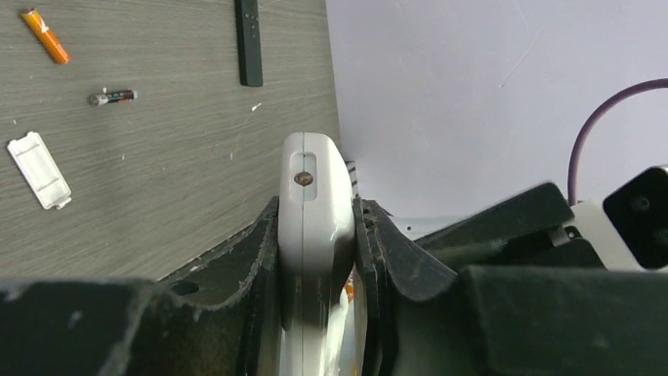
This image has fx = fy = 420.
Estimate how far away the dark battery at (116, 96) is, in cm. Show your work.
Real size ≈ 4.2 cm
Opposite edges: (90, 100), (137, 94)
Size in the image = √((137 − 90)² + (100 − 94)²) = 47 px
Distance from the camera = focal length × real size ÷ size in the image = 420 × 4.2 ÷ 47 = 37.5 cm
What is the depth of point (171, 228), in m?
0.436
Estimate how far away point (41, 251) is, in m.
0.316
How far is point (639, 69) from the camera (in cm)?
67.6
